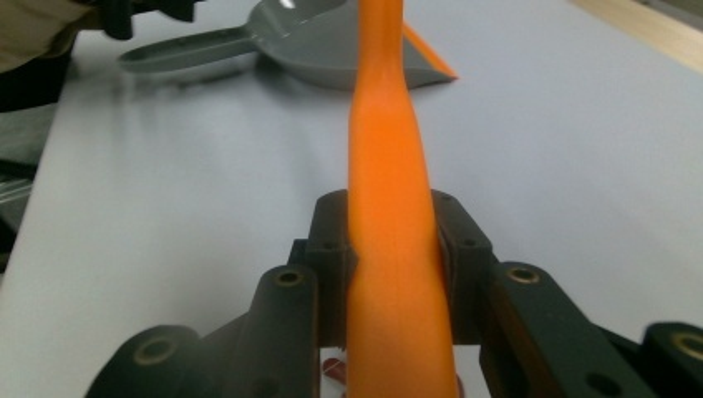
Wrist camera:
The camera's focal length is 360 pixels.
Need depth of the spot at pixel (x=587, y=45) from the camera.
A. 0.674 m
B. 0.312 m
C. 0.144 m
B
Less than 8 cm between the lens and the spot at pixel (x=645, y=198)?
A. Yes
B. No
B
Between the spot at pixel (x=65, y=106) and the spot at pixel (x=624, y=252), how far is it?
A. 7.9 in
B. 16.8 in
B
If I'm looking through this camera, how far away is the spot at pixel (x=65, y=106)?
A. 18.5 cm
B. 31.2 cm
B
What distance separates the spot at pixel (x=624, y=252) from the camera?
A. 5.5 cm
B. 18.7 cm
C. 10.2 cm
B
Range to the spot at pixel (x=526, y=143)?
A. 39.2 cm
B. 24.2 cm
B
